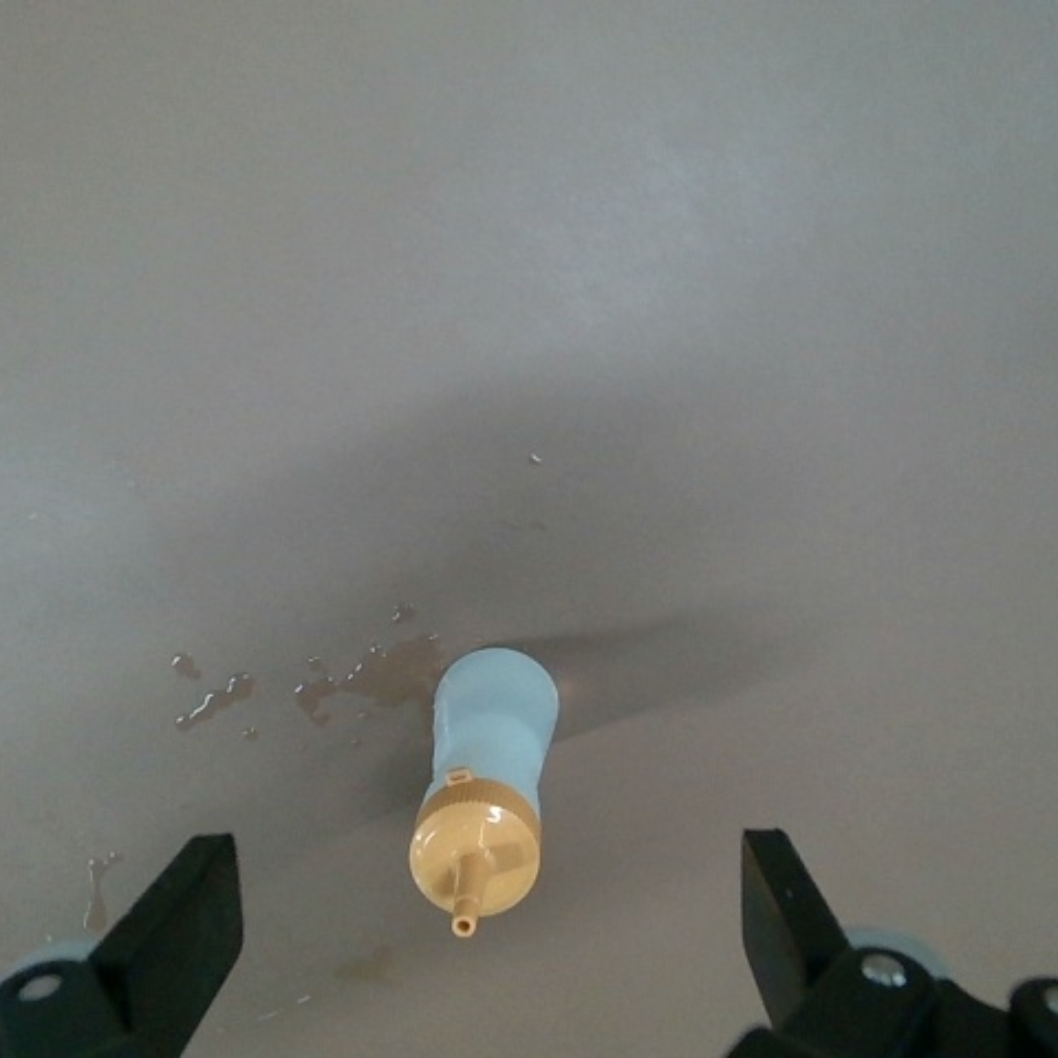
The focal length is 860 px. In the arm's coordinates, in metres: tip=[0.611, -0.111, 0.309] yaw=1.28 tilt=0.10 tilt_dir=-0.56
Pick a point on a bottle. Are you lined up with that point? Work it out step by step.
Bottle: at (472, 858)
Spot straight below the gripper: (539, 519)
Gap right in the picture ≈ -0.024 m
Gap up in the picture ≈ -0.104 m
Picture right, in the arm's axes = (cos(yaw), sin(yaw)) = (cos(1.28), sin(1.28)) = (0.287, 0.958)
Picture up, in the arm's axes = (-sin(yaw), cos(yaw)) = (-0.958, 0.287)
Move = gap right × picture right + gap up × picture up = -0.024 × (0.287, 0.958) + (-0.104) × (-0.958, 0.287) = (0.093, -0.053) m
Target = tip + move = (0.611, -0.111) + (0.093, -0.053) = (0.704, -0.164) m
Length of the move = √(0.093² + (-0.053)²) = 0.107 m
Lined up (within 0.02 m)? 0.107 ≥ 0.02, so no
